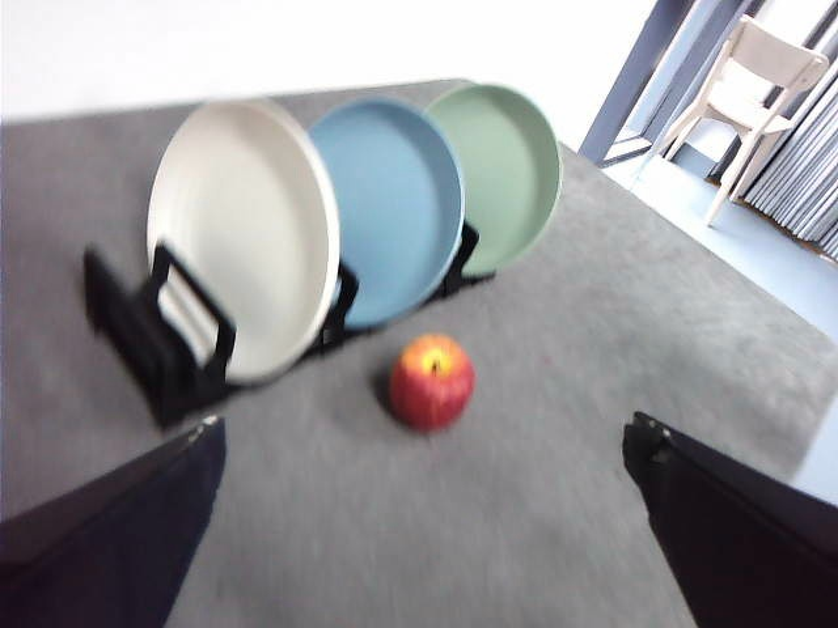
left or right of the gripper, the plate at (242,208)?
left
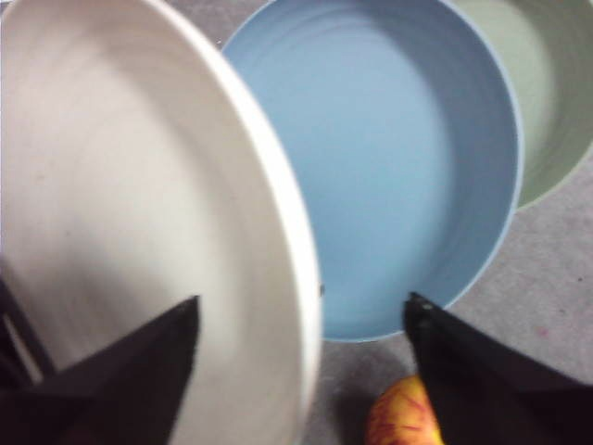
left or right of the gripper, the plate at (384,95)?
right
